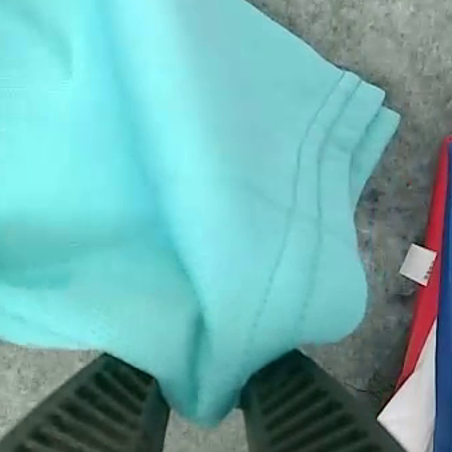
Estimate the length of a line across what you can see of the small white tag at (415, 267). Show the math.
Real size ≈ 1.5 cm
Edge pixels: (411, 280), (423, 247)
Size in pixels = √((423 − 411)² + (280 − 247)²) = 35 px
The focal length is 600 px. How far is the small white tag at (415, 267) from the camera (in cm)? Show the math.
Distance = focal length × real size ÷ size in pixels = 600 × 1.5 ÷ 35 = 25.7 cm
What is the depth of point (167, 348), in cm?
11.8
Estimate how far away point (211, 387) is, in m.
0.120
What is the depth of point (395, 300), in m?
0.268
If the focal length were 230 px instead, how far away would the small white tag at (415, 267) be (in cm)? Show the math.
Distance = focal length × real size ÷ size in pixels = 230 × 1.5 ÷ 35 = 9.9 cm
